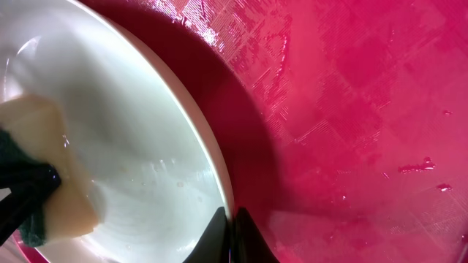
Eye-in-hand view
Which half, top or bottom, does the sponge at (34, 143) occupy after the frame is given a three-quarter turn anticlockwise?
Answer:
top
If this photo were flipped vertically, would the sponge at (34, 143) appear on the right or left side of the gripper?
Answer:
left
